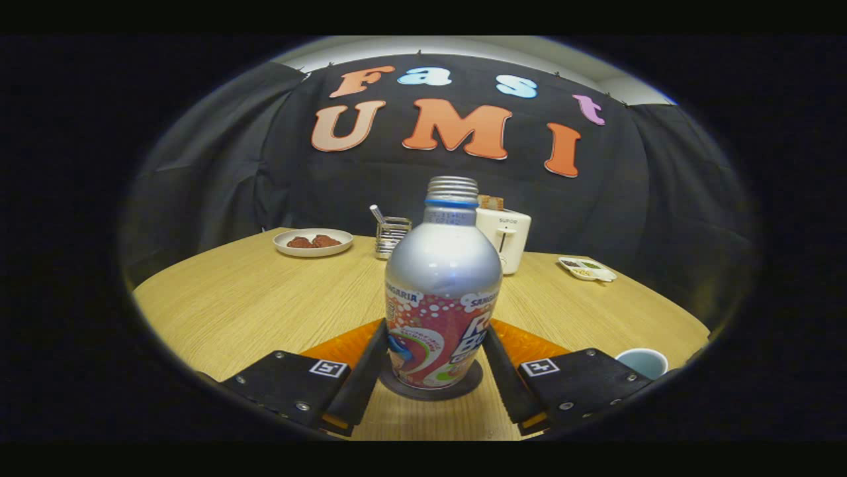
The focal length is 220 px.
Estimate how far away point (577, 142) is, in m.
0.562
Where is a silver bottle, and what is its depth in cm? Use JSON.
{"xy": [442, 269], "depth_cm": 9.5}
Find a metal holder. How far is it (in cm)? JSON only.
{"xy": [392, 230], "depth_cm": 45.9}
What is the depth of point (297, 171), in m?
0.747
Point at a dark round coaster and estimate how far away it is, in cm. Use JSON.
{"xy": [431, 396], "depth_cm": 12.7}
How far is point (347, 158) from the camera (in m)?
0.706
